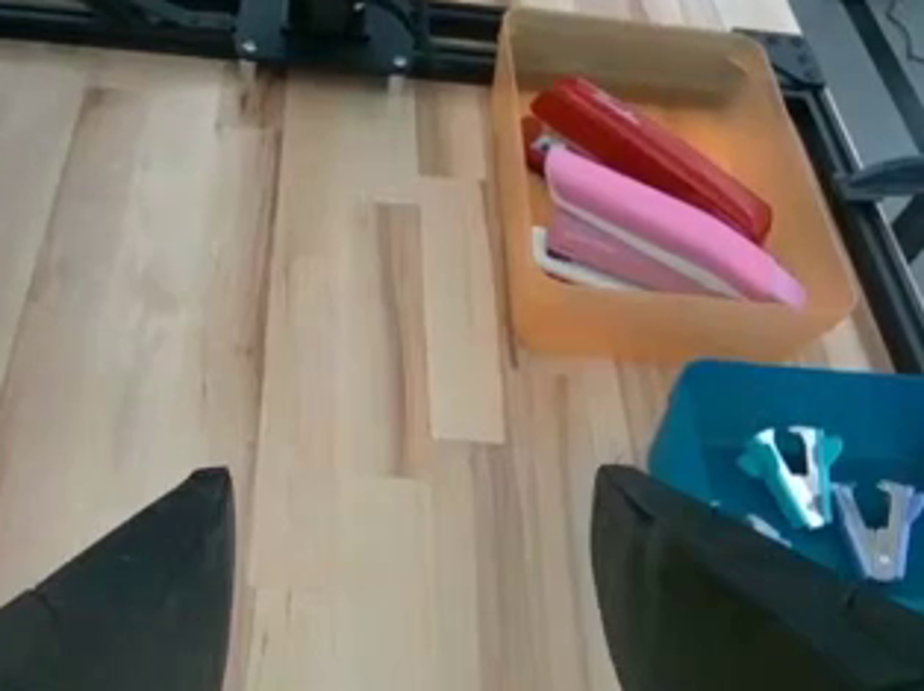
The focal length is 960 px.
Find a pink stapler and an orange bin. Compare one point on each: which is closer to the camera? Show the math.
Pink stapler: pixel (631, 233), depth ≈ 54.8 cm
Orange bin: pixel (690, 74), depth ≈ 68.7 cm
Comparison: 54.8 < 68.7
Closer to the camera: pink stapler
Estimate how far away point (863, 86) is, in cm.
225.2
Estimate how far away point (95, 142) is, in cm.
63.0
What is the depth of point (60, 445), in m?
0.49
